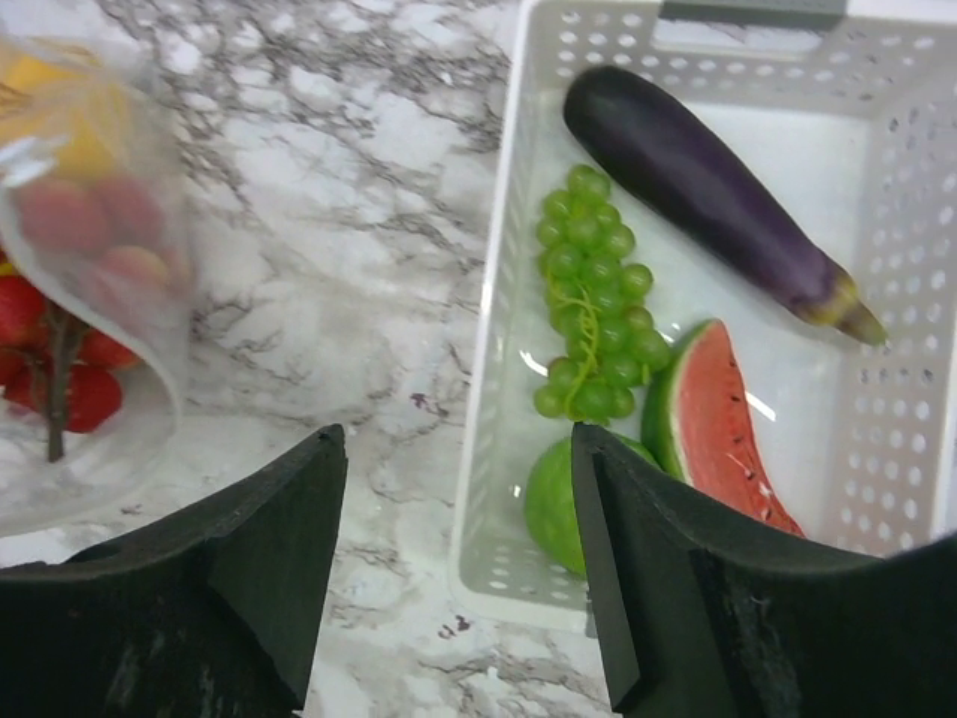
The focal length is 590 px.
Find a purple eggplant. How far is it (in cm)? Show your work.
Position in the image: (636, 130)
Endpoints: (577, 76), (863, 342)
Size in the image = √((863 − 577)² + (342 − 76)²) = 391 px
Actual size ≈ 20.1 cm
Depth = focal length × actual size ÷ size in the image = 590 × 20.1 ÷ 391 = 30.3 cm
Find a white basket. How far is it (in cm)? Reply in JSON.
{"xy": [842, 123], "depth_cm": 33.1}
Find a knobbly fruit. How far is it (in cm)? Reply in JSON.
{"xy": [94, 392], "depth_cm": 31.6}
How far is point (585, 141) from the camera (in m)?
0.314
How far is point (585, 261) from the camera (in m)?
0.317
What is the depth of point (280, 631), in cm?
9.9
